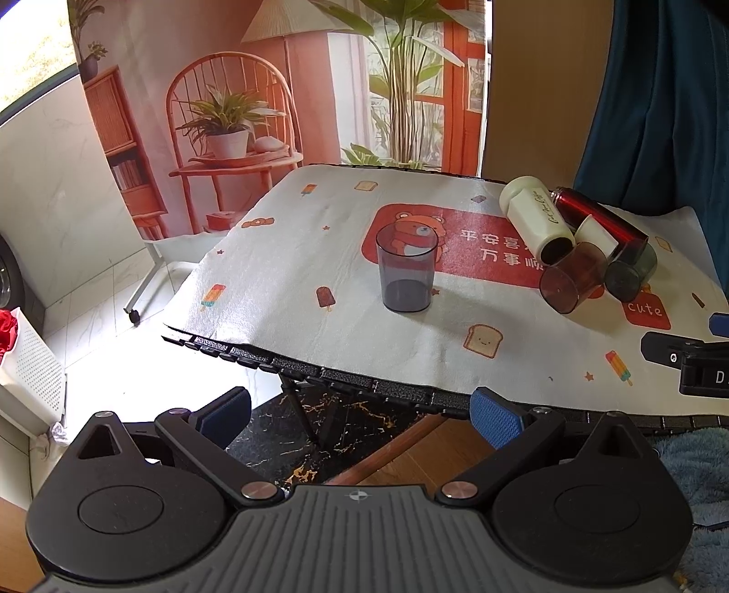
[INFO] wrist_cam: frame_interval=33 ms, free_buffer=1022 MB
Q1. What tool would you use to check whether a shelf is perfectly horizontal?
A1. A spirit level

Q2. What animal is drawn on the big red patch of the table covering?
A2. A cartoon bear is drawn on the red patch.

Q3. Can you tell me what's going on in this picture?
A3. A black two-fingered gripper is held in front of a table with a cartoon-printed cover, where one clear cup stands upright and several cups and containers lie on the right, with a mural of a chair and plants behind.

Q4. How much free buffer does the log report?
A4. 1022 MB

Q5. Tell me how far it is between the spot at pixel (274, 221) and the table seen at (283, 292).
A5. 18.6 cm or so.

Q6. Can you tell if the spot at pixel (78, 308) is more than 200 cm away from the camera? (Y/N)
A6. N

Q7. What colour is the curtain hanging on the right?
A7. The curtain is dark blue.

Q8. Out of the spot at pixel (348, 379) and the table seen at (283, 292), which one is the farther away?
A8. The table seen at (283, 292) is deeper.

